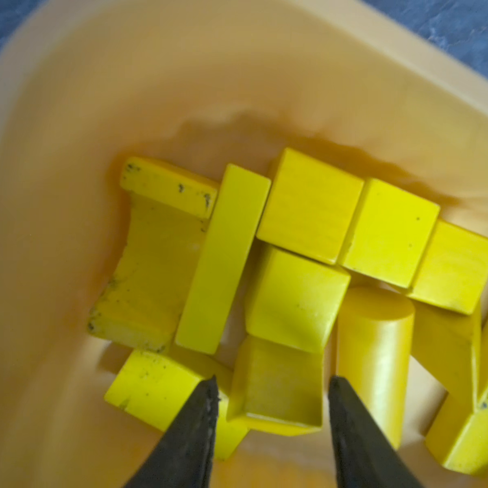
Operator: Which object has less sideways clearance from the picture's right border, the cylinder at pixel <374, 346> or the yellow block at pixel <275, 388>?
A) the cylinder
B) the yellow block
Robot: A) the cylinder
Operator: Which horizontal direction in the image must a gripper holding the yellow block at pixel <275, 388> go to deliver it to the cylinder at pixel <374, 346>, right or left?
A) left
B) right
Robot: B) right
